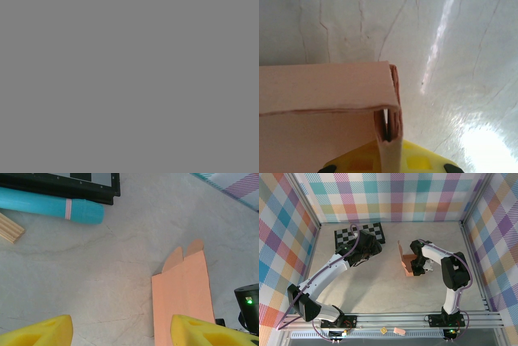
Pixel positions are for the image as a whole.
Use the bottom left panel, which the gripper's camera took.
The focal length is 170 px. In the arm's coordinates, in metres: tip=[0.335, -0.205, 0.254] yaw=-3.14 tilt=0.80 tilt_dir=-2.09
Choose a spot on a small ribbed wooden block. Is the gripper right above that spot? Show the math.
Small ribbed wooden block: at (4, 225)
Where the gripper would land: (61, 306)
Error right in the picture ≈ -0.100 m
Error up in the picture ≈ 0.128 m
Picture right, in the arm's axes = (cos(yaw), sin(yaw)) = (cos(-3.14), sin(-3.14)) = (-1.000, -0.002)
Picture up, in the arm's axes = (-sin(yaw), cos(yaw)) = (0.002, -1.000)
Move = error right × picture right + error up × picture up = -0.100 × (-1.000, -0.002) + 0.128 × (0.002, -1.000) = (0.100, -0.128) m
New position = tip + move = (0.335, -0.205) + (0.100, -0.128) = (0.435, -0.333) m
Distance to move = √(0.100² + (-0.128)²) = 0.162 m
Lined up (within 0.02 m)? 0.162 ≥ 0.02, so no
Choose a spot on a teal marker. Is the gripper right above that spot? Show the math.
Teal marker: at (44, 207)
Where the gripper would land: (61, 306)
Error right in the picture ≈ -0.045 m
Error up in the picture ≈ 0.164 m
Picture right, in the arm's axes = (cos(yaw), sin(yaw)) = (cos(-3.14), sin(-3.14)) = (-1.000, -0.002)
Picture up, in the arm's axes = (-sin(yaw), cos(yaw)) = (0.002, -1.000)
Move = error right × picture right + error up × picture up = -0.045 × (-1.000, -0.002) + 0.164 × (0.002, -1.000) = (0.045, -0.164) m
New position = tip + move = (0.335, -0.205) + (0.045, -0.164) = (0.380, -0.369) m
Distance to move = √(0.045² + (-0.164)²) = 0.170 m
Lined up (within 0.02 m)? 0.170 ≥ 0.02, so no
